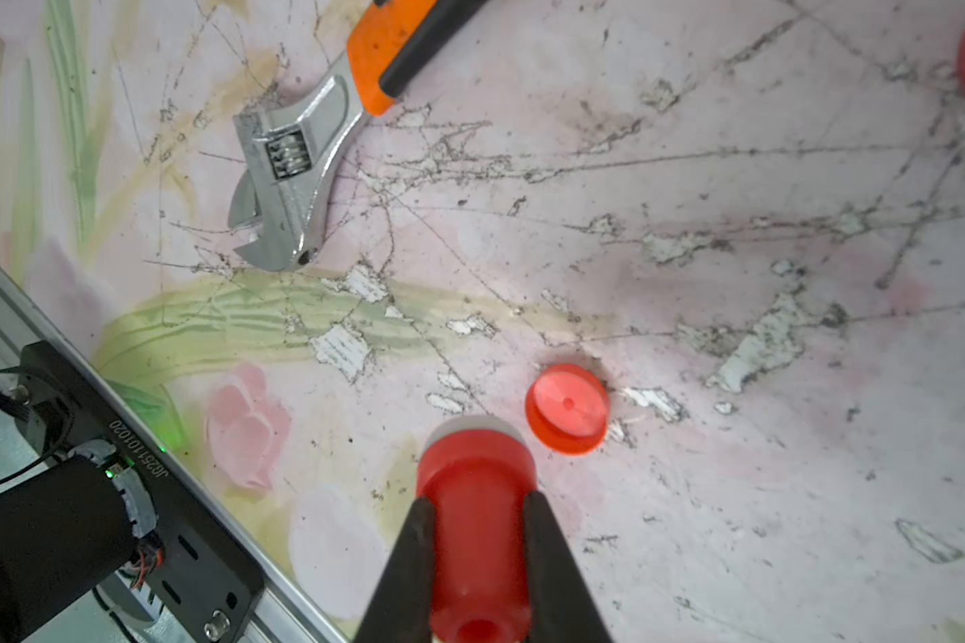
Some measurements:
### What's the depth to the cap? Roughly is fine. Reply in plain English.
The cap sits about 15 centimetres away.

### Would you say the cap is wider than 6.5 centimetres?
no

